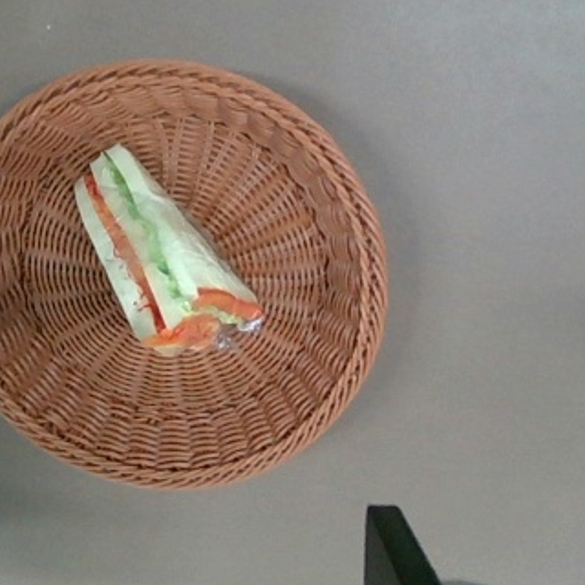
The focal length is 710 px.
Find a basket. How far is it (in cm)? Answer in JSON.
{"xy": [240, 156], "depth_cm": 48.2}
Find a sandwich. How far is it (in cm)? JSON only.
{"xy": [181, 298], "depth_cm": 39.3}
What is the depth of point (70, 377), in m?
0.52
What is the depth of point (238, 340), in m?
0.52
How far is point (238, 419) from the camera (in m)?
0.52
